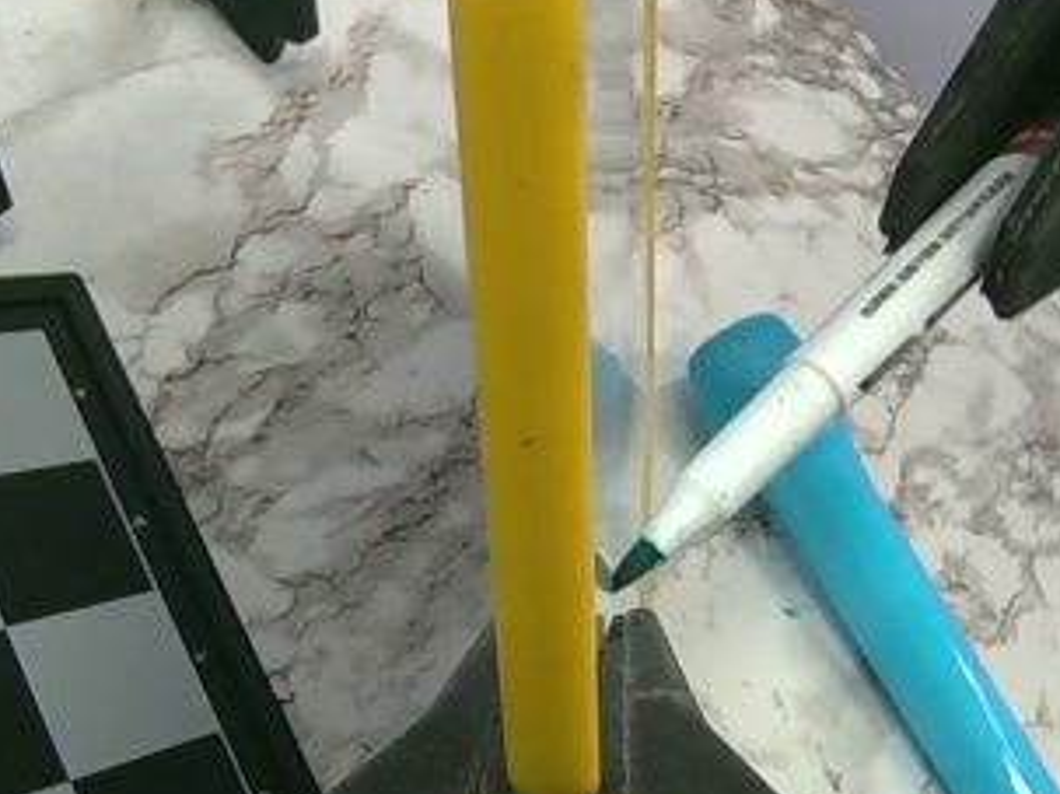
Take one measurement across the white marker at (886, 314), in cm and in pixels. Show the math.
Actual span ≈ 7.7 cm
Edges: (615, 586), (1038, 163)
Span in the image = √((1038 − 615)² + (586 − 163)²) = 598 px
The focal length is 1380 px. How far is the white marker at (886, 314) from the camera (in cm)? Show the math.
Distance from the camera = focal length × actual span ÷ span in the image = 1380 × 7.7 ÷ 598 = 17.8 cm
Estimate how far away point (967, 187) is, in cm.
17.7
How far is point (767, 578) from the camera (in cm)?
48.1
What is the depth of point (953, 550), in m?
0.564
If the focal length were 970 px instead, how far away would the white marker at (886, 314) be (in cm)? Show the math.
Distance from the camera = focal length × actual span ÷ span in the image = 970 × 7.7 ÷ 598 = 12.5 cm
